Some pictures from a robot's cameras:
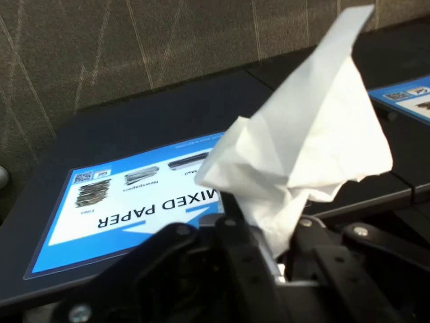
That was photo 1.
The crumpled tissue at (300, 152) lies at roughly 4.9 inches from the camera.
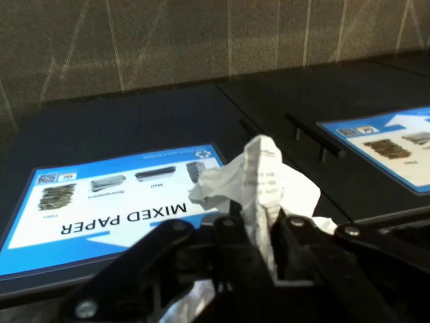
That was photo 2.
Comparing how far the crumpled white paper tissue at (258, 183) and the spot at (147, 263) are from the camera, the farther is the crumpled white paper tissue at (258, 183).
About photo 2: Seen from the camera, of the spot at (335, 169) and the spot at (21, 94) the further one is the spot at (21, 94).
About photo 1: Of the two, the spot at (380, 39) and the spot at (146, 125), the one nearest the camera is the spot at (146, 125).
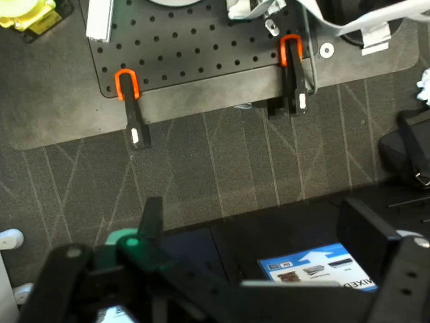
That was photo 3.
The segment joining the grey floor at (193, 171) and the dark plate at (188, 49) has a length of 34.6 inches.
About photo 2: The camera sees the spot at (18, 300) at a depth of 11.7 inches.
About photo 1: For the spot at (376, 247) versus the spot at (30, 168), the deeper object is the spot at (30, 168).
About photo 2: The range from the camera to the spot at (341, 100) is 27.7 inches.
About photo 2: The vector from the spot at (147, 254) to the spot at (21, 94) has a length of 35.6 inches.
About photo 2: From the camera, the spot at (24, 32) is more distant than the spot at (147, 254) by 26.4 inches.
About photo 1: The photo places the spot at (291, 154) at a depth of 4.9 inches.
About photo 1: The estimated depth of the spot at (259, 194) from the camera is 5.3 inches.
